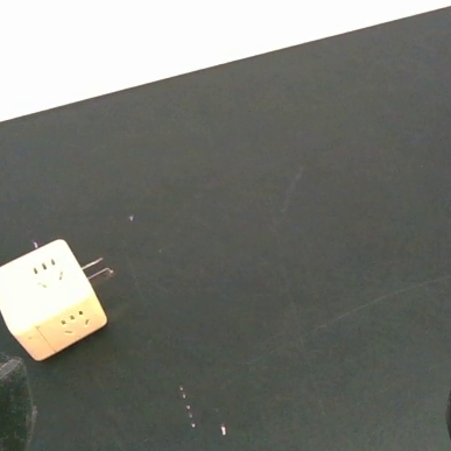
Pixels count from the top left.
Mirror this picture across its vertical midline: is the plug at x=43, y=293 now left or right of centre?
Right.

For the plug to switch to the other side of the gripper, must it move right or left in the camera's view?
Right.

